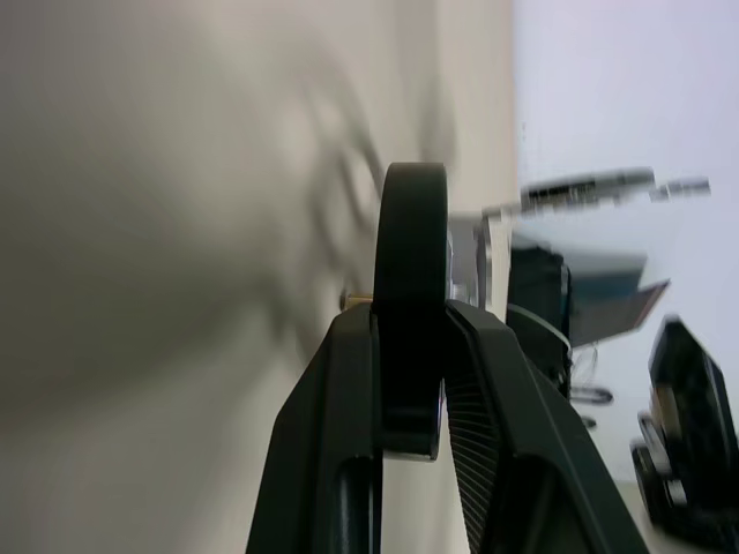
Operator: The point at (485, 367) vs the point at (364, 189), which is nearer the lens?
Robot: the point at (485, 367)
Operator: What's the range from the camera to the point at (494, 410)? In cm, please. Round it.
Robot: roughly 6 cm
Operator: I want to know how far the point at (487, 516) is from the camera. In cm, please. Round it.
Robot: roughly 7 cm
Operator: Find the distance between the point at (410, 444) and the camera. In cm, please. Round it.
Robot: roughly 9 cm
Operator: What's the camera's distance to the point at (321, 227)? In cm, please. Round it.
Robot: roughly 13 cm
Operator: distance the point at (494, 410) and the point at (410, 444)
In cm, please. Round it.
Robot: roughly 4 cm
